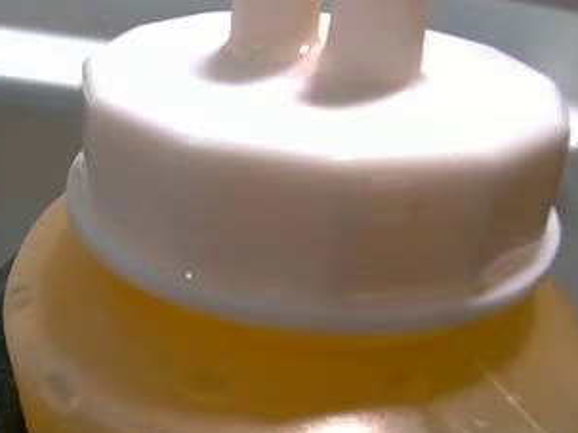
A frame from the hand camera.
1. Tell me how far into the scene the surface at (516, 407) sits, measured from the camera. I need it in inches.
~2.4 in
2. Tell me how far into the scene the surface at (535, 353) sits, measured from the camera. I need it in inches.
~2.5 in
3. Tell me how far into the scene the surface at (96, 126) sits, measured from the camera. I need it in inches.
~2.4 in
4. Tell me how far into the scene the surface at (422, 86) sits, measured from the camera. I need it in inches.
~2.5 in
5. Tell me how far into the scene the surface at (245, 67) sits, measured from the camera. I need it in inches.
~2.5 in
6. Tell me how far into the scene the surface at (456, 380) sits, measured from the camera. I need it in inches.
~2.4 in
